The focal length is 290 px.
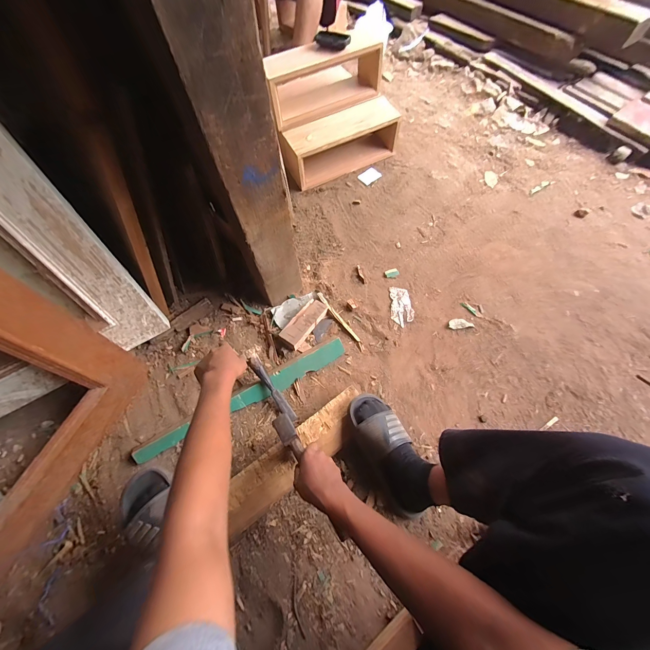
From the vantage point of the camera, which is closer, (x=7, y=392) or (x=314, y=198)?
(x=7, y=392)

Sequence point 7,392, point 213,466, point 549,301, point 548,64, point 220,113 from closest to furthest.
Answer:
point 213,466 → point 220,113 → point 7,392 → point 549,301 → point 548,64

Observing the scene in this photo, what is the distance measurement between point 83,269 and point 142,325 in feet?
0.59

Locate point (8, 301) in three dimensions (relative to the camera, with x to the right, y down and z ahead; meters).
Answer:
(-0.519, -0.038, 0.476)

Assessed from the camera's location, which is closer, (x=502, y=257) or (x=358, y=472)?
(x=358, y=472)

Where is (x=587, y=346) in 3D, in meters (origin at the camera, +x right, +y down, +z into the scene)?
(0.711, 0.059, 0.787)

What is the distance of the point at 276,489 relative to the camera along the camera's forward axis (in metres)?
0.62

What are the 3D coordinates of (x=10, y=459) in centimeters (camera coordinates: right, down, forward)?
(-73.8, 31.6, 68.1)

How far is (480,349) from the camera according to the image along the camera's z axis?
788 mm

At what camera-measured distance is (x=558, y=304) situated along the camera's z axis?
83.4cm

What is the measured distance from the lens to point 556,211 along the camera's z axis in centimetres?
99.4

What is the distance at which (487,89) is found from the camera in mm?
1290

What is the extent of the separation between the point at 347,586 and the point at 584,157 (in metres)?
1.60

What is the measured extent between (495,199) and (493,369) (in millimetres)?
648

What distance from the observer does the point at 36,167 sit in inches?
18.71

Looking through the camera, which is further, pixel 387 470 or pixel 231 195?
pixel 387 470

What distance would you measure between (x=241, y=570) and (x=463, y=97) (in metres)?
1.83

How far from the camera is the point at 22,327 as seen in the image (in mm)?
497

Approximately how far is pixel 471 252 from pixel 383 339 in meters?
0.43

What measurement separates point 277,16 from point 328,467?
7.402 ft

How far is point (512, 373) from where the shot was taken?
757 millimetres

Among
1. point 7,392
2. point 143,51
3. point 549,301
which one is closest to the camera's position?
point 143,51

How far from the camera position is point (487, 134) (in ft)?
4.05
